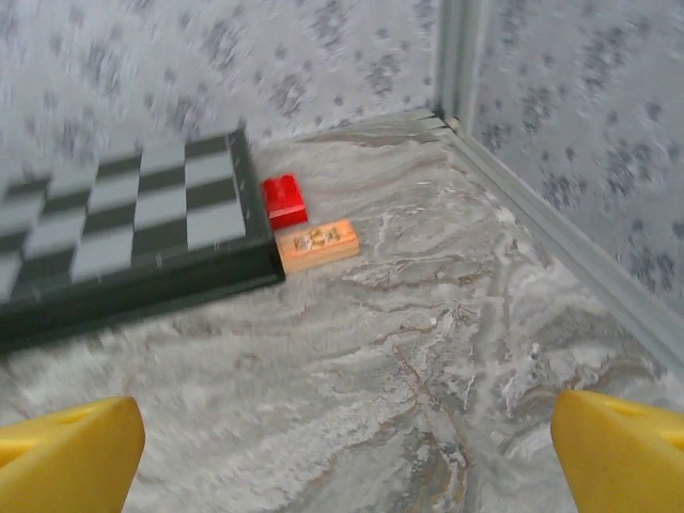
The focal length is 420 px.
Q1. Of the black-and-white checkerboard near [117, 235] and the small red block near [284, 200], which one is farther from the camera?
[a] the small red block
[b] the black-and-white checkerboard
A1. [a]

Q2. What's the camera depth reading for the tan block near [319, 244]?
[a] 1.7 in
[b] 6.5 in
[c] 12.7 in
[d] 3.3 in
A2. [c]

Q3. What's the camera depth reading for the spot at pixel [46, 249]?
[a] 6.1 in
[b] 11.9 in
A3. [b]

